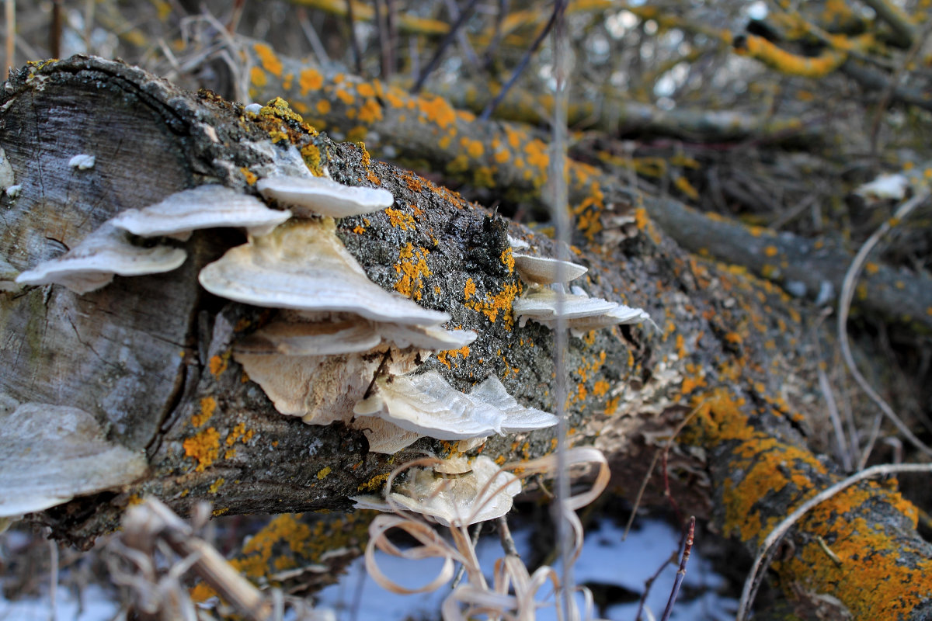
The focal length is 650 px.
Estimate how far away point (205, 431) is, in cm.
16.2
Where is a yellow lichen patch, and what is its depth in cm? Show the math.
Position in the image: (412, 271)
Edges: (409, 216), (410, 297)
Span in pixels = √((410 - 409)² + (297 - 216)²) = 81 px
Physical span ≈ 2.4 cm
Distance from the camera = focal length × physical span / span in pixels = 650 × 2.4 / 81 = 19.3 cm
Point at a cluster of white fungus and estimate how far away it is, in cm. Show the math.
Position in the image: (340, 327)
Edges: (0, 155), (550, 425)
Span in pixels = √((550 - 0)² + (425 - 155)²) = 613 px
Physical span ≈ 14.9 cm
Distance from the camera = focal length × physical span / span in pixels = 650 × 14.9 / 613 = 15.8 cm
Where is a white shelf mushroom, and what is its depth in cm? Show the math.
Position in the image: (308, 276)
Edges: (210, 264), (448, 316)
Span in pixels = √((448 - 210)² + (316 - 264)²) = 244 px
Physical span ≈ 5.4 cm
Distance from the camera = focal length × physical span / span in pixels = 650 × 5.4 / 244 = 14.4 cm
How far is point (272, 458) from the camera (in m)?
0.177
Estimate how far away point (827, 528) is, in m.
0.255
